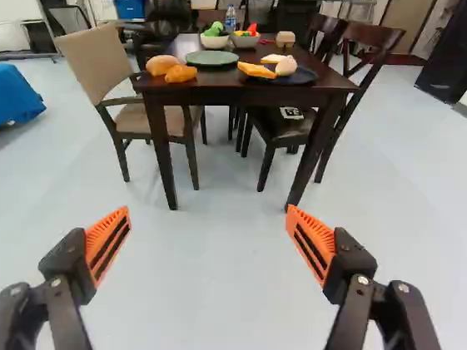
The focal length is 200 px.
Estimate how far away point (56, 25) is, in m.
3.66
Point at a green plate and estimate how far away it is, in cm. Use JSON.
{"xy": [203, 57], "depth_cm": 92.9}
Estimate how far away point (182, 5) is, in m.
2.90
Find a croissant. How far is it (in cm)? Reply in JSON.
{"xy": [181, 72], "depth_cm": 68.8}
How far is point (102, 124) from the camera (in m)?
1.95
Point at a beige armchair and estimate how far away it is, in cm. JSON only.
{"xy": [94, 51], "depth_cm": 93.1}
